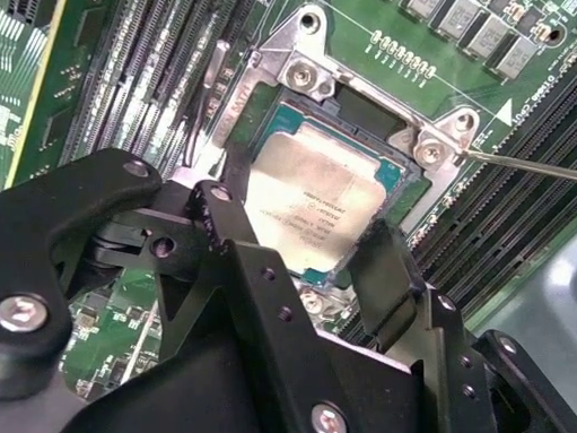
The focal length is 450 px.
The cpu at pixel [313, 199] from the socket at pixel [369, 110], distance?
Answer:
0.033 m
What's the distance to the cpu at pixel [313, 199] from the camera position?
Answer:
0.145 m
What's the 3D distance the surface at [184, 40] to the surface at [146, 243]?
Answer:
0.062 m
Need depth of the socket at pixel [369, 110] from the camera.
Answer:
0.139 m
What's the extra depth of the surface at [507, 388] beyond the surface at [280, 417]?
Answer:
0.043 m
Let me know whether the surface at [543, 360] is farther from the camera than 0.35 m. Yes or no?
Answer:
No
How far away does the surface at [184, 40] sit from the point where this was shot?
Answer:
0.128 m
